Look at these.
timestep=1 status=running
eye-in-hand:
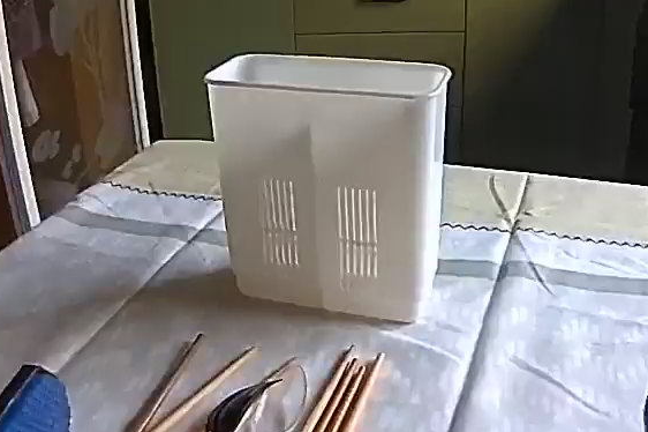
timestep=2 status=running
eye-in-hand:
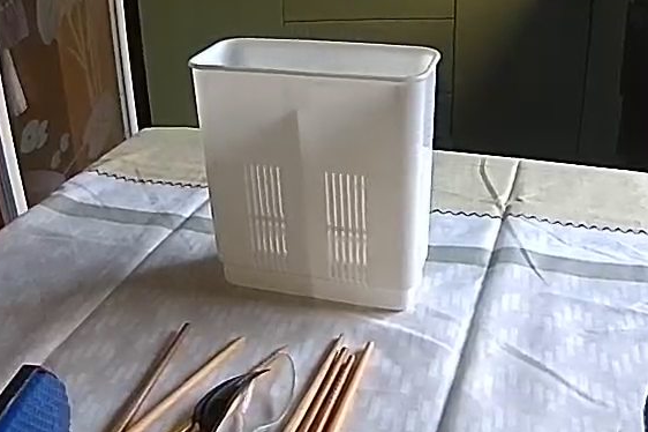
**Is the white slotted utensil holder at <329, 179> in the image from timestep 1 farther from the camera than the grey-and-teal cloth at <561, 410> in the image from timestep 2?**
yes

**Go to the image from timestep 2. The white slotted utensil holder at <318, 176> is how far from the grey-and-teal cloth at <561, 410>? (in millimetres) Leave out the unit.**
193

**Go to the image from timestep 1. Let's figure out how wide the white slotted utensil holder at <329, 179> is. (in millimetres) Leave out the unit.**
141

